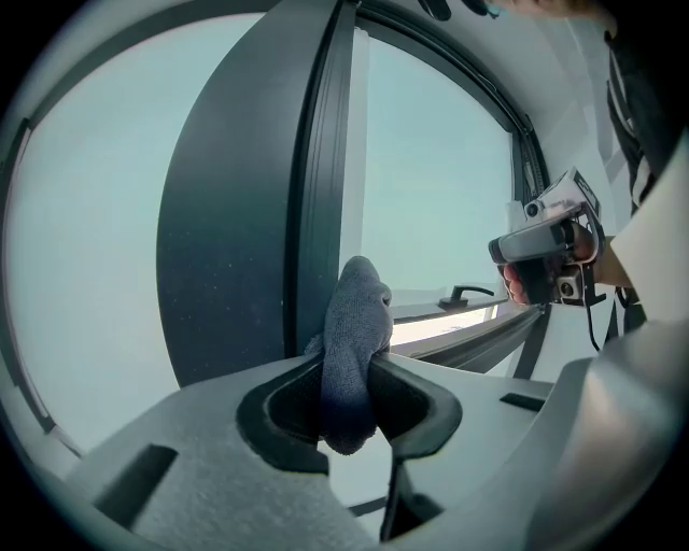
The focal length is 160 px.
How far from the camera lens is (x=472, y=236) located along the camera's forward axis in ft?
1.312

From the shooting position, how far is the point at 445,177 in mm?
334

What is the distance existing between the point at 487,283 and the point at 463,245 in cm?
21.7

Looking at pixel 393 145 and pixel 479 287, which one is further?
pixel 479 287

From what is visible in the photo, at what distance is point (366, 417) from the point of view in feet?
0.276

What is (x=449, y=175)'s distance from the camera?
0.338m

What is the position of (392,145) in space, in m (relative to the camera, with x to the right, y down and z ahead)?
(0.100, -0.270, 0.279)

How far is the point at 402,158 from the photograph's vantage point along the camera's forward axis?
0.957ft

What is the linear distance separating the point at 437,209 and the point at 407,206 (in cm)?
9.4

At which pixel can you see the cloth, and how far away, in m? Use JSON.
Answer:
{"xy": [354, 337], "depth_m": 0.092}

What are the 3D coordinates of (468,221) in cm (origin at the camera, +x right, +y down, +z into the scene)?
(35.5, -15.5, 38.6)

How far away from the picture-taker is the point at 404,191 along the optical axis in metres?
0.308

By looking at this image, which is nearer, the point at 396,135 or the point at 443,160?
the point at 396,135

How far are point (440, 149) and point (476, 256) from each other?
327 mm

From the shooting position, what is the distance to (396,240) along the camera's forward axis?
326mm

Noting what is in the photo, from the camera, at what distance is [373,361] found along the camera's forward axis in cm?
8.8

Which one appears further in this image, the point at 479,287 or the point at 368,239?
the point at 479,287

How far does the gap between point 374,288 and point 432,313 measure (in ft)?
1.021

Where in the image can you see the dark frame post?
(313, 195)
